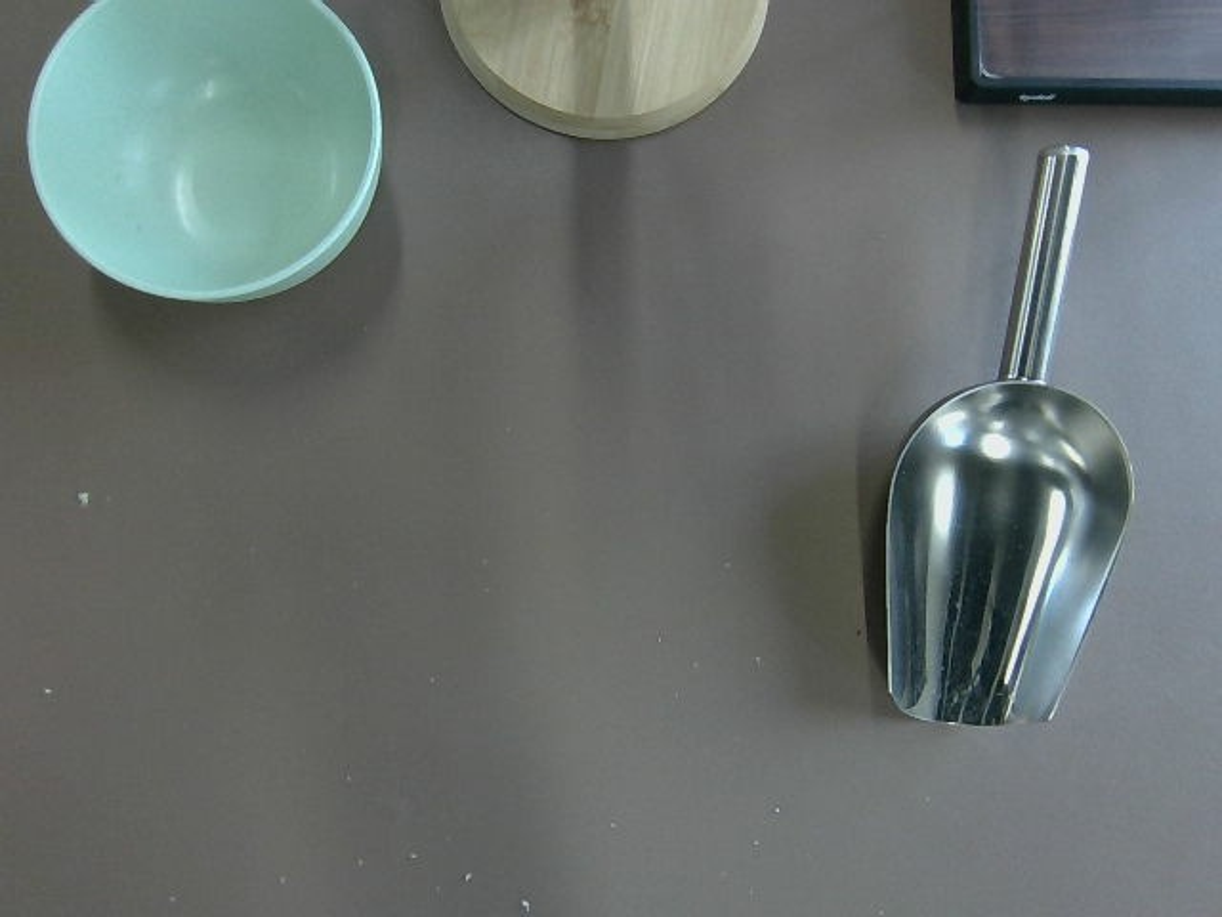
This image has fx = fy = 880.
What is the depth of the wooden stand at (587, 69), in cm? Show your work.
Actual size ≈ 12.3 cm
Edges: (468, 69), (741, 69)
Size in pixels = 741 - 468 = 273 px
Depth = focal length · actual size / size in pixels = 880 · 12.3 / 273 = 39.6 cm
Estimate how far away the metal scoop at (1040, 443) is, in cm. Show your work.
Actual size ≈ 8.3 cm
Edges: (926, 413), (1131, 468)
Size in pixels = √((1131 - 926)² + (468 - 413)²) = 212 px
Depth = focal length · actual size / size in pixels = 880 · 8.3 / 212 = 34.5 cm
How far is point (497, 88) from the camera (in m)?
0.395
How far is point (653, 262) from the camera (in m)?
0.398
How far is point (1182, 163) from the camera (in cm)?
40.9
